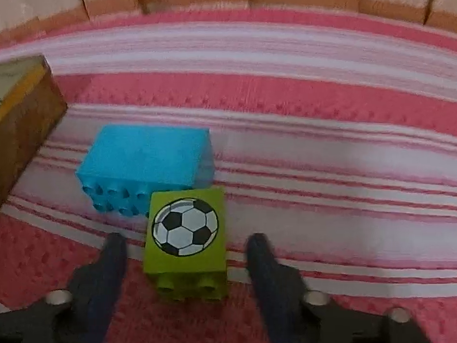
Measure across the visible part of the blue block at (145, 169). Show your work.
Real span ≈ 4.8 cm
Edge pixels: (144, 214), (146, 125)
Apparent span = sqrt((146 - 144)^2 + (214 - 125)^2) = 89 px
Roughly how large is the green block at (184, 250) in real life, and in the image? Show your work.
Real span ≈ 4.5 cm
Edge pixels: (182, 190), (186, 297)
Apparent span = sqrt((186 - 182)^2 + (297 - 190)^2) = 107 px
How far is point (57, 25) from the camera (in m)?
0.43
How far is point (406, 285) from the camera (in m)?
0.10
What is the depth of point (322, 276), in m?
0.12
